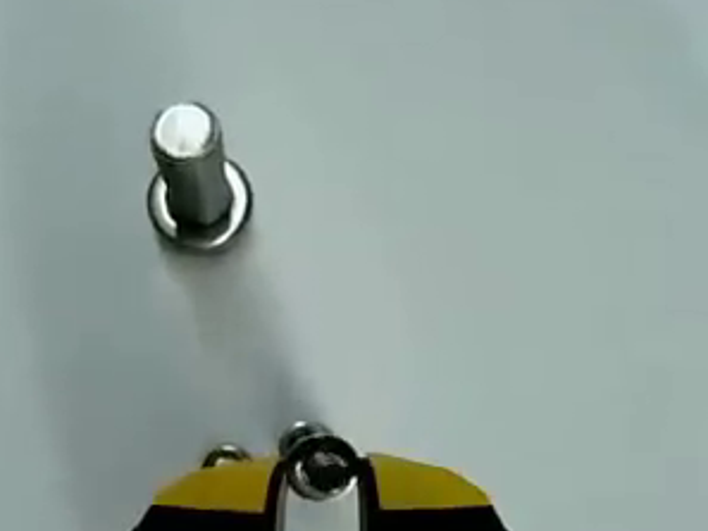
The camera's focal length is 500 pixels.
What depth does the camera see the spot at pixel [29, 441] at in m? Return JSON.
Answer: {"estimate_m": 0.147}
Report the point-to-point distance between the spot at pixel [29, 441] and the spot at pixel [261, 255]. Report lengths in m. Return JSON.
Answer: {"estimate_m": 0.112}
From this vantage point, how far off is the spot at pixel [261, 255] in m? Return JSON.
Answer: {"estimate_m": 0.181}
